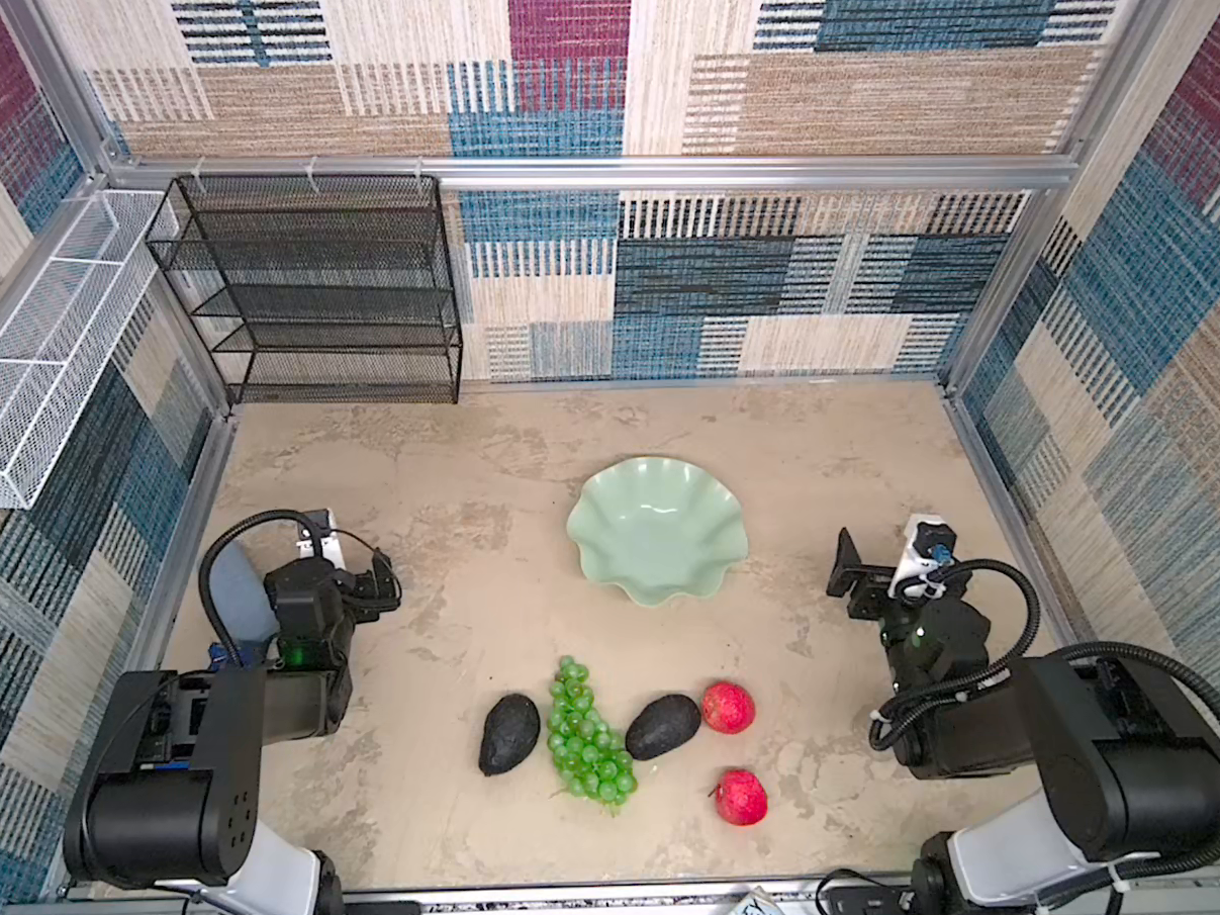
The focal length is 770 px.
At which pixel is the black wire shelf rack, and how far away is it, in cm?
(302, 288), 112.5 cm
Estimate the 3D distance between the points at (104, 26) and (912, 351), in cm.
117.8
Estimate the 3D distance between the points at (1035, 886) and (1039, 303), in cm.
77.8
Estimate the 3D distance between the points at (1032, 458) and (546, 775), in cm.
80.3
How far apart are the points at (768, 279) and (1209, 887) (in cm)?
86.7
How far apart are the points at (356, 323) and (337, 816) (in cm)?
68.9
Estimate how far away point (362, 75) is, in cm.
88.4
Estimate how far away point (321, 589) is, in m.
0.740
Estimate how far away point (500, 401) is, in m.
1.219
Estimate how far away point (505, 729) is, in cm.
84.2
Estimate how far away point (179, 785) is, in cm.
46.4
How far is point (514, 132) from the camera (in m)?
0.945
